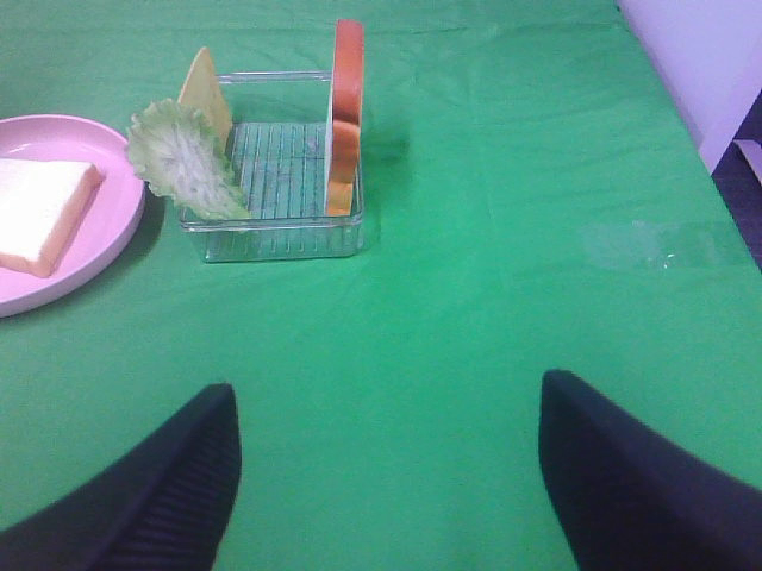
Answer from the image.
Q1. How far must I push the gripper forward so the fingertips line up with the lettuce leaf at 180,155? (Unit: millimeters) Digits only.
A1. 350

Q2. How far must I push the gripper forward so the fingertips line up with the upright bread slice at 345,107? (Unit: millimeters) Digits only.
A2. 315

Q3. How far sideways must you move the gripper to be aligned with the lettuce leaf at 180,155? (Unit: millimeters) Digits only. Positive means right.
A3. -143

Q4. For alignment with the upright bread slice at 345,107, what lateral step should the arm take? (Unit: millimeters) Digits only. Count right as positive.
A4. -17

